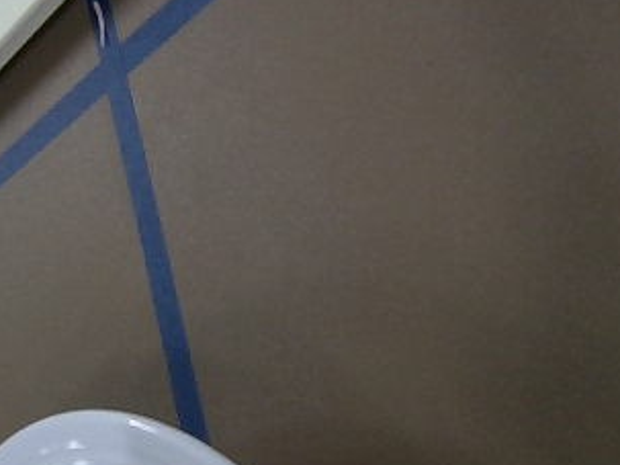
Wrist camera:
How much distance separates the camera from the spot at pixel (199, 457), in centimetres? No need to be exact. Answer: 19 cm
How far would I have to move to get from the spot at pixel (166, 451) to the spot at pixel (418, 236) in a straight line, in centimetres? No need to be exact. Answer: 7 cm
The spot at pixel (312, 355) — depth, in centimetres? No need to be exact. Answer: 22 cm
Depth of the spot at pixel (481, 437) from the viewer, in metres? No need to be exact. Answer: 0.19 m
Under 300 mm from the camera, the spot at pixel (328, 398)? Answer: yes
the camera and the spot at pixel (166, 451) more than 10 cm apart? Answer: yes
